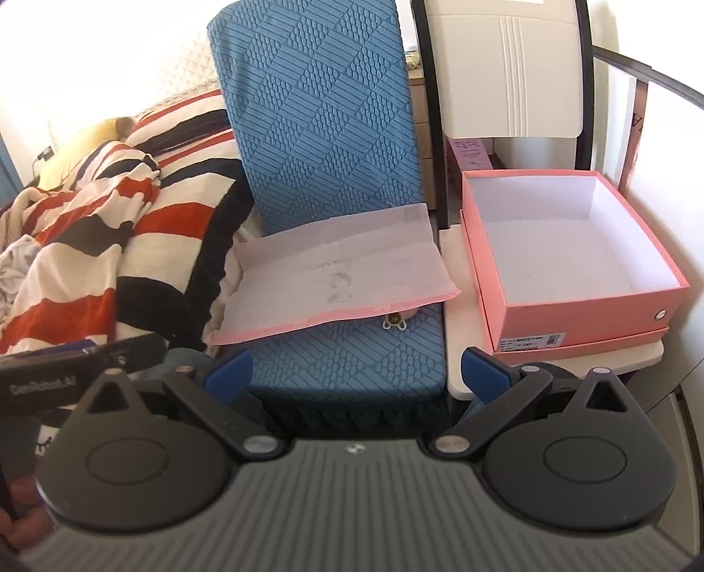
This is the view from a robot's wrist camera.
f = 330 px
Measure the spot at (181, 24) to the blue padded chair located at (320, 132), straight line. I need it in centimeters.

Approximately 131.1 centimetres

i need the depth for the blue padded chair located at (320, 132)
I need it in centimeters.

Approximately 56.1 centimetres

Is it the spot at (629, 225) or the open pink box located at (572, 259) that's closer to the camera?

The spot at (629, 225)

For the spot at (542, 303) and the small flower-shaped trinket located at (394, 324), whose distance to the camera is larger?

The small flower-shaped trinket located at (394, 324)

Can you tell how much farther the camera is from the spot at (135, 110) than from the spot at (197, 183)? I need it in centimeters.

Approximately 67.2 centimetres

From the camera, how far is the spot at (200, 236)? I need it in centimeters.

Approximately 56.2 centimetres

